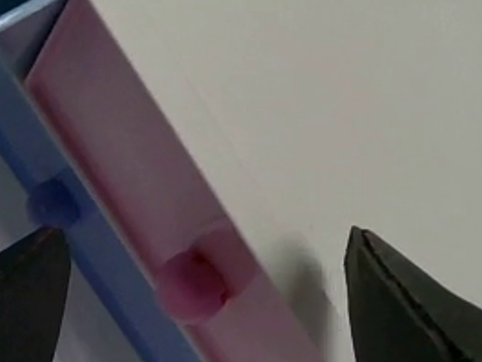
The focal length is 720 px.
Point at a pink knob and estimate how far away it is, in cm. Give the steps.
Position in the image: (191, 291)
Endpoints: (165, 263), (215, 313)
Size in pixels = √((215 - 165)² + (313 - 263)²) = 71 px
Real size ≈ 1.8 cm
Distance = focal length · real size / size in pixels = 720 · 1.8 / 71 = 18.3 cm
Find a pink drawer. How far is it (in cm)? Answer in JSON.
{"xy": [128, 155], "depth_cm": 18.4}
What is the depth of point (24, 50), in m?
0.184
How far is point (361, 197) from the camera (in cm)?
16.8
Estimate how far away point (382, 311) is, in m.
0.116
